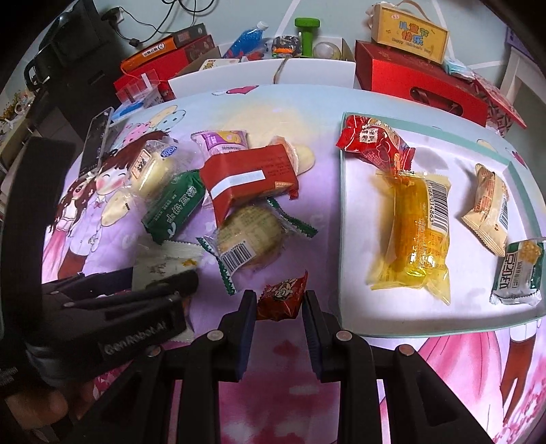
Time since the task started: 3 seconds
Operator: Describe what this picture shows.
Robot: A black gripper reaches over a table with a colorful patterned cloth, where packaged snacks lie in a pile on the left and in a white tray on the right.
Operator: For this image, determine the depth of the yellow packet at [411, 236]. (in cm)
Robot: 12.0
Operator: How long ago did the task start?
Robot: 3 seconds ago.
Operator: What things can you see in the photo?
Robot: There are several snack packets, a white tray, a black gripper, a patterned tablecloth, and some boxes at the back.
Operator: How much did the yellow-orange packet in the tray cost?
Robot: Can't tell from the photo.
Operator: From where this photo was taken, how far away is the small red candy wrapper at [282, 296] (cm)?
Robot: 11.1
